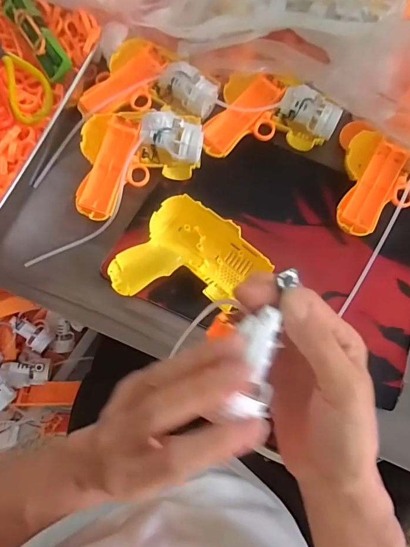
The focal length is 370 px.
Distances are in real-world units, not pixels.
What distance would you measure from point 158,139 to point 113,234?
113mm

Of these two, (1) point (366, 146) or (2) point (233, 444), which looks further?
(1) point (366, 146)

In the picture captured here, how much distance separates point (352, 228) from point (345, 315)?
0.09 m

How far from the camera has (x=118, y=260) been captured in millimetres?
375

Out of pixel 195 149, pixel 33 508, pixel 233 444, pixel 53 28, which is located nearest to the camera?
pixel 233 444

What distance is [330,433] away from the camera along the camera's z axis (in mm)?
194

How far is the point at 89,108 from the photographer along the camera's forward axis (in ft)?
1.41

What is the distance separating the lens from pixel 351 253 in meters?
0.40

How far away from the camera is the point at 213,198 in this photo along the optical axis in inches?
26.43

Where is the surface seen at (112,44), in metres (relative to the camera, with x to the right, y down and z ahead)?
(-0.112, -0.278, 0.446)

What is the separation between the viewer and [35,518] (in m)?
0.25

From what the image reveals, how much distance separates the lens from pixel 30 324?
56.1cm

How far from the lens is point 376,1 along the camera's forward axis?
39.6 centimetres

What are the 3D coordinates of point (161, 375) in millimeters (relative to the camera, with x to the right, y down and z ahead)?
(-22, 52, 190)

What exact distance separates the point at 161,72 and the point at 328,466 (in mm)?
423

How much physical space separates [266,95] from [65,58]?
0.740 ft

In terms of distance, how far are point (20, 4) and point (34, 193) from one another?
0.676ft

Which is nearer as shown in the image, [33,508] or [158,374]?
[158,374]

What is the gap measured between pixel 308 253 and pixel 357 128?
15.3 centimetres

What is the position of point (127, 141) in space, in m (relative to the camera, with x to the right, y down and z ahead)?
(-0.084, -0.145, 0.403)

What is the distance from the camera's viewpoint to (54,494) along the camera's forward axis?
250 millimetres

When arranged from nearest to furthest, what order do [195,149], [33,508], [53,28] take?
[33,508] → [195,149] → [53,28]
